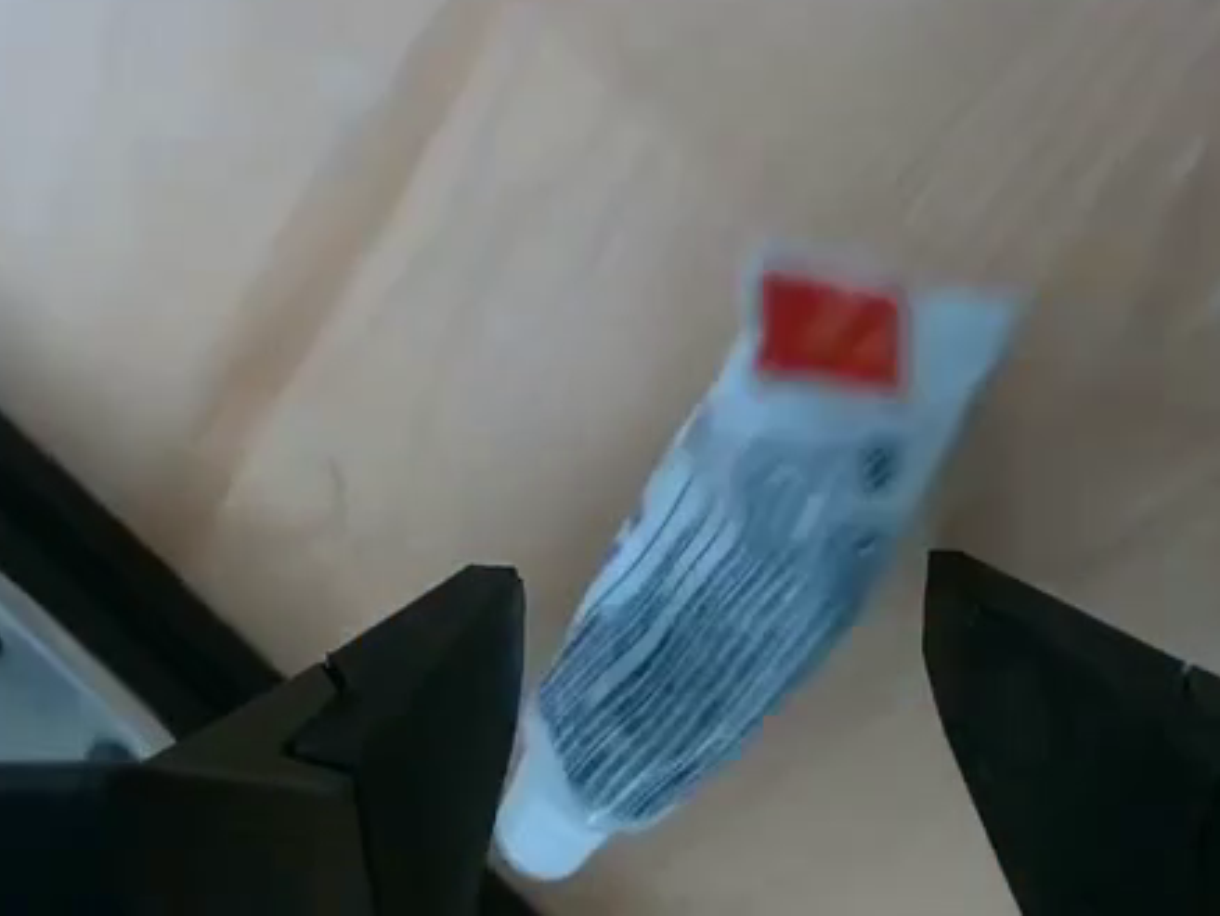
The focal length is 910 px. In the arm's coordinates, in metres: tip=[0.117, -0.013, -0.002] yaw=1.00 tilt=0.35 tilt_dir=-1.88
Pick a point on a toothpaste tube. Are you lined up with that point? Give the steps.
Toothpaste tube: pixel (800, 466)
Spot straight below the gripper: (724, 573)
Offset right in the image: about 0.008 m
Offset up in the image: about 0.013 m
Image right, in the arm's axes = (cos(yaw), sin(yaw)) = (cos(1.00), sin(1.00)) = (0.540, 0.841)
Image up, in the arm's axes = (-sin(yaw), cos(yaw)) = (-0.841, 0.540)
Move = offset right * image right + offset up * image up = 0.008 * (0.540, 0.841) + 0.013 * (-0.841, 0.540) = (-0.007, 0.014) m
Target = tip + move = (0.117, -0.013) + (-0.007, 0.014) = (0.110, 0.001) m
Length of the move = sqrt((-0.007)^2 + 0.014^2) = 0.016 m
Lined up (within 0.02 m)? 0.016 < 0.02, so yes
